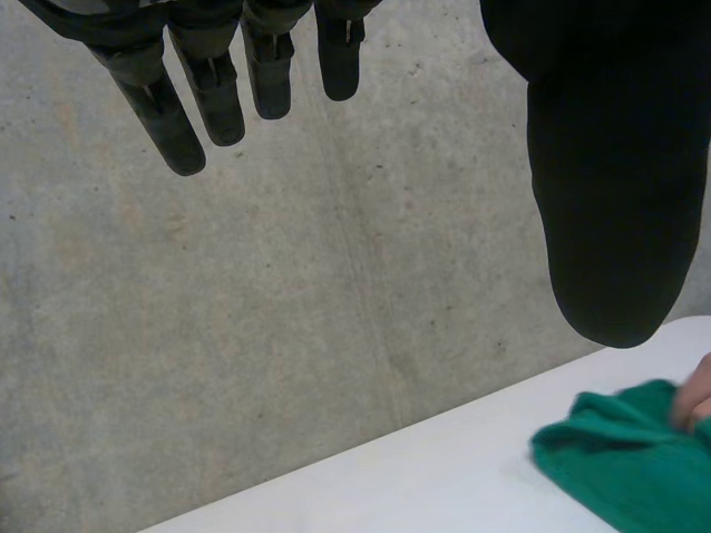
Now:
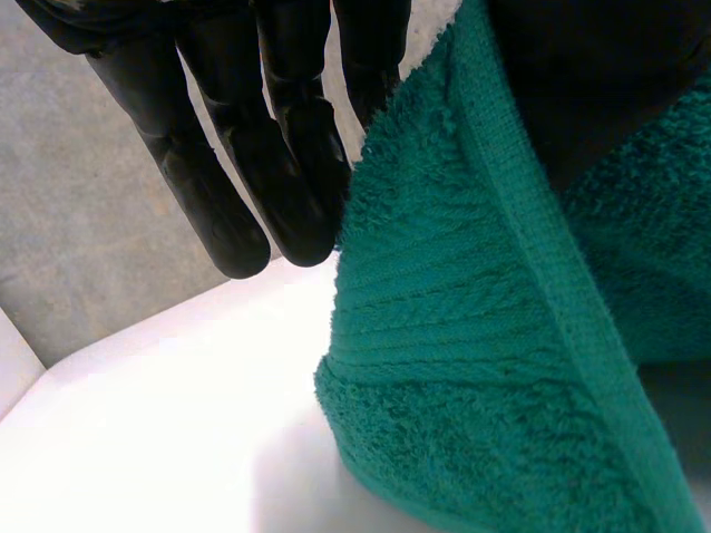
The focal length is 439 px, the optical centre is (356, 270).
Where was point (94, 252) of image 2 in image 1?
[105, 453]
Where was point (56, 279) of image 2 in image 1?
[58, 480]
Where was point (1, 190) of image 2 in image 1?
[31, 385]
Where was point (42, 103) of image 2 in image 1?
[94, 306]
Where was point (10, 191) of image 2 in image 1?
[39, 387]
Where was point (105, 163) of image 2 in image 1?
[139, 365]
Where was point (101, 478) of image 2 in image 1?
out of view
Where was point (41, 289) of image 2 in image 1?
[40, 490]
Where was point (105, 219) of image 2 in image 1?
[125, 420]
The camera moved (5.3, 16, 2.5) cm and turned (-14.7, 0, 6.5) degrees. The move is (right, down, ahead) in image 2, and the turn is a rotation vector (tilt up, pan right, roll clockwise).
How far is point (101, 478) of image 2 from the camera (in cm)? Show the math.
Same point in image 1: out of view, so can't triangulate
Estimated depth ≈ 31.3 cm
